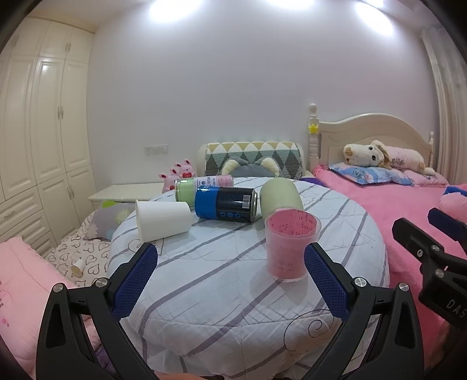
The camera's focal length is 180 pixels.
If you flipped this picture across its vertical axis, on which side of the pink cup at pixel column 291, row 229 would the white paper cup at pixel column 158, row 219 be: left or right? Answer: right
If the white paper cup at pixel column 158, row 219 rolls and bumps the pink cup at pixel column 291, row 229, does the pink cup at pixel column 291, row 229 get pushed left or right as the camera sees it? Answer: right
